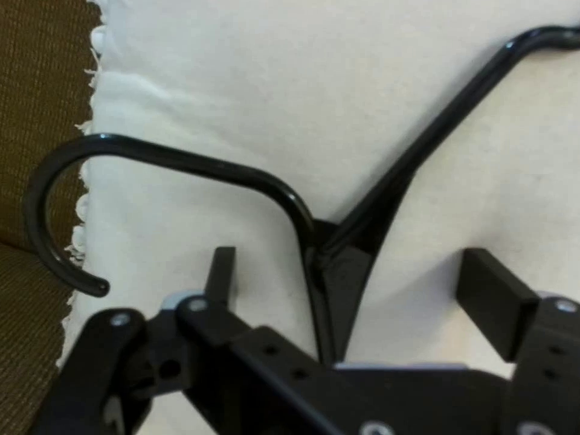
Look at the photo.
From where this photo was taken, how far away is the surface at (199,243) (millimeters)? 160 mm
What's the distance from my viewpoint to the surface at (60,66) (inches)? 13.1 in
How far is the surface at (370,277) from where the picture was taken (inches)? 6.1 in
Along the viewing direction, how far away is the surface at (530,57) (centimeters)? 13.9 cm
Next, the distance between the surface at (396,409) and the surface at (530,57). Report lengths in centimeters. 11.4 cm
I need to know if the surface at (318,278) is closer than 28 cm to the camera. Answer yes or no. yes
